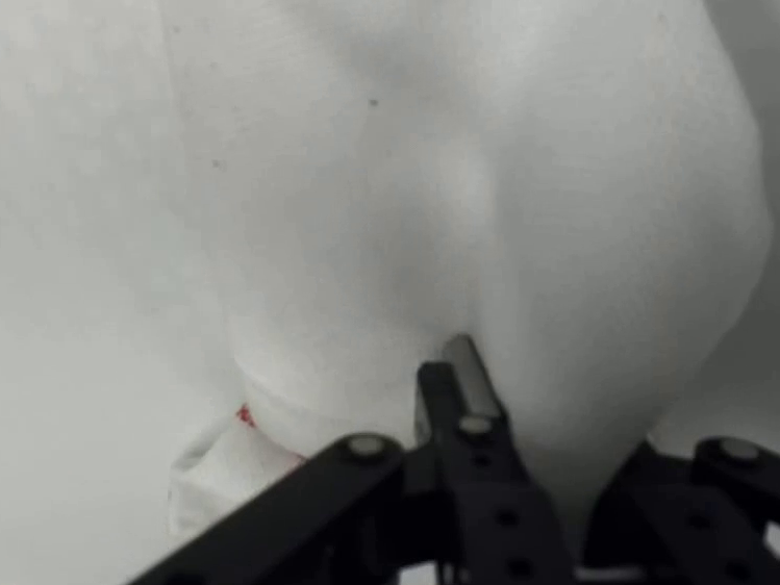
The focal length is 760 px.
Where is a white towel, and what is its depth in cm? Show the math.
Location: (473, 132)
Endpoints: (209, 232), (769, 232)
Size in the image = 769 − 209 = 560 px
True size ≈ 12.5 cm
Depth = focal length × true size / size in the image = 760 × 12.5 / 560 = 17.0 cm
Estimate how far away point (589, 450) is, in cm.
12.6
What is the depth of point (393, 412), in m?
0.190
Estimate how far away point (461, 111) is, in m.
0.158
